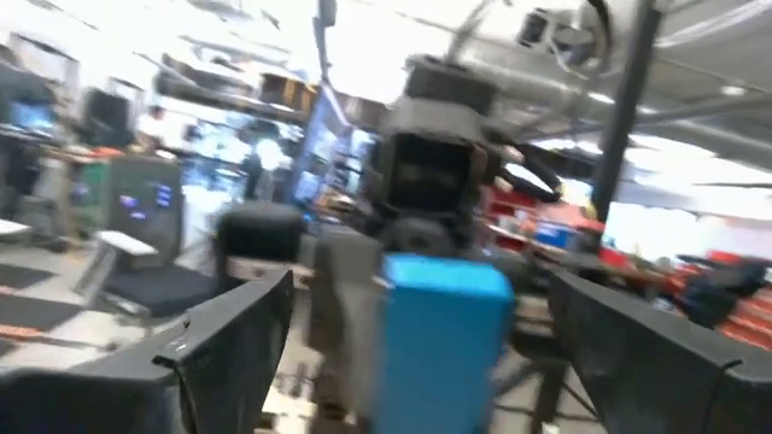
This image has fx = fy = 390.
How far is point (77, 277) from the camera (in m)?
2.99
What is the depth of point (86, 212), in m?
3.68
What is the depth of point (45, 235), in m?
3.47
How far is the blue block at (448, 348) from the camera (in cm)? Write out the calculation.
True size: about 3.0 cm
Edges: (381, 343), (500, 352)
Apparent size = sqrt((500 - 381)^2 + (352 - 343)^2) = 119 px
Depth = focal length * true size / apparent size = 390 * 3.0 / 119 = 9.8 cm
